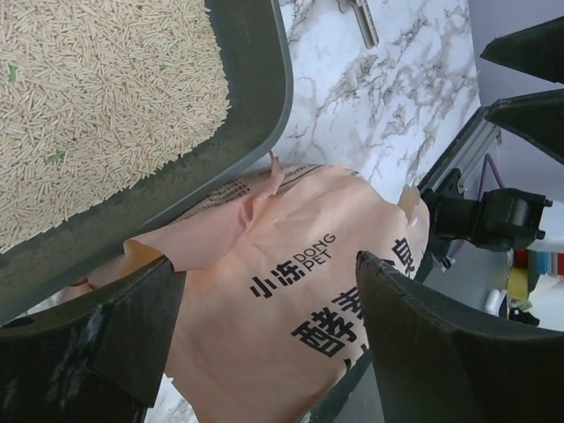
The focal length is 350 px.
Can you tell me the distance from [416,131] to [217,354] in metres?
0.472

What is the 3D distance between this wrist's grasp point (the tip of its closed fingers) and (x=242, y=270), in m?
0.022

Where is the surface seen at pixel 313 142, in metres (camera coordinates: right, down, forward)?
(0.031, -0.078, 0.369)

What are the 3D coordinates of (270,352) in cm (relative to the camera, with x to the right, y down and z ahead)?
(-0.6, 5.7, 14.3)

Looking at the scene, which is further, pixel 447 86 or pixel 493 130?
pixel 493 130

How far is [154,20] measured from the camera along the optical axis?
236mm

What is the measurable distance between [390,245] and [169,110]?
180mm

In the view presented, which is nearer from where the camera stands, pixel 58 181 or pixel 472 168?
pixel 58 181

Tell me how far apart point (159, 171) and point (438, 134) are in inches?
18.74

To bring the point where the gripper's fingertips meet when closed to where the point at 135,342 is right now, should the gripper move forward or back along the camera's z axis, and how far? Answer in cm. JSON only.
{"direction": "back", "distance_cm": 4.9}

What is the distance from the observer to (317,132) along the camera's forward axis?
371mm

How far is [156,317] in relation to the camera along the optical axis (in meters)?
0.115

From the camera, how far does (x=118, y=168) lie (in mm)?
231

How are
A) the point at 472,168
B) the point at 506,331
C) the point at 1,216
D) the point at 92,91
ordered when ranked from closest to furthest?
1. the point at 506,331
2. the point at 1,216
3. the point at 92,91
4. the point at 472,168

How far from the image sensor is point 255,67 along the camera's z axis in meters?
0.265

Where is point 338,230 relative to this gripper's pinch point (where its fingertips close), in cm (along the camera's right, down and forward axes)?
(3.8, -1.0, 5.3)

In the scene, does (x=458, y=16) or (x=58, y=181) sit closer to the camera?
(x=58, y=181)

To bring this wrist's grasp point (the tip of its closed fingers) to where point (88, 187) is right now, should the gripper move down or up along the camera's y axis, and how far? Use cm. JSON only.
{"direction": "up", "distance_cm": 3.7}

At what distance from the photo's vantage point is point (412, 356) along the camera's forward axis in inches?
3.32

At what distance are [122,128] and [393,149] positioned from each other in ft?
1.183

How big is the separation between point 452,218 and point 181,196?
464mm

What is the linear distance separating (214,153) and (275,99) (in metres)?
0.061

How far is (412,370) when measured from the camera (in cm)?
8.4

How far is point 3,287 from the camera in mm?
170

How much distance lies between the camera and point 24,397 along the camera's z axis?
6.1cm

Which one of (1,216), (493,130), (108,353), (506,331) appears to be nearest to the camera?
(506,331)

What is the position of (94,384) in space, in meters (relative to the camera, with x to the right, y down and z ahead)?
(-0.044, 0.039, 0.079)
